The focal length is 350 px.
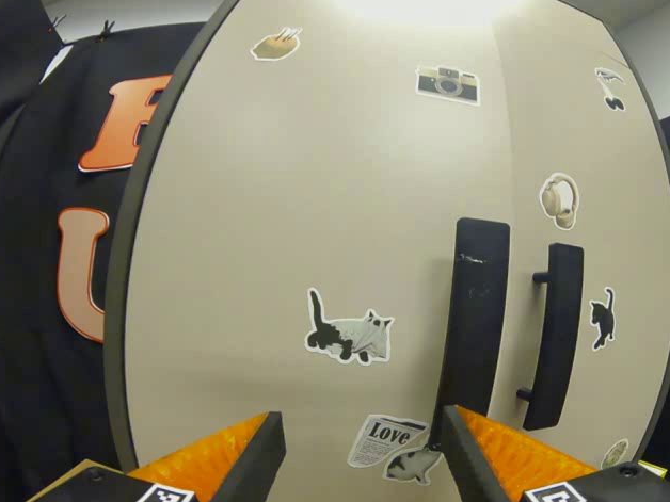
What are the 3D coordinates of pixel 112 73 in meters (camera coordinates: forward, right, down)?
(0.773, -0.721, -0.643)

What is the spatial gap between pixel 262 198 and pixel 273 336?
0.098 m

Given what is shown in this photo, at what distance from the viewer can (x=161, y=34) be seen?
83.6 cm

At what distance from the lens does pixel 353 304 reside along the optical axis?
0.203m

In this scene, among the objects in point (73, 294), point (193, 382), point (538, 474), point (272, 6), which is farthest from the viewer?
point (73, 294)

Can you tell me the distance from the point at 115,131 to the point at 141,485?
968 mm

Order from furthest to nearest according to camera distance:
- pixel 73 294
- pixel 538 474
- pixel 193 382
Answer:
pixel 73 294 → pixel 193 382 → pixel 538 474

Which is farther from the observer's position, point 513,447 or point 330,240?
point 330,240

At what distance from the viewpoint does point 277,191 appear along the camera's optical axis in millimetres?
217

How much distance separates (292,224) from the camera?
0.212m

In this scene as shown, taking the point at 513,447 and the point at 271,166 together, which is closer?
the point at 513,447

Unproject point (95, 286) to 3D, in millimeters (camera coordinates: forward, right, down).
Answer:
(658, -566, 87)

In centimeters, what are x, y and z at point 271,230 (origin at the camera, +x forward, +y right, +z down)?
(21.1, -4.0, -1.4)

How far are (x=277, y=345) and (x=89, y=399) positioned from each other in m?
0.824

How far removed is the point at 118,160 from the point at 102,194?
0.354ft

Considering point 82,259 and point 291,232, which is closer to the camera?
point 291,232

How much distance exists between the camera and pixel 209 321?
0.648 ft

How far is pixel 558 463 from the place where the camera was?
0.242 feet

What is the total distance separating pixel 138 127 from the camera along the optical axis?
2.459 ft

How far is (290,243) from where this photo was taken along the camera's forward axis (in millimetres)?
210

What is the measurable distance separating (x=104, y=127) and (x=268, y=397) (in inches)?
37.16

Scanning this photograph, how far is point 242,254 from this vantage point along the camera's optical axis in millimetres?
207

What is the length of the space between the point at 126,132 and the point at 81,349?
24.89 inches
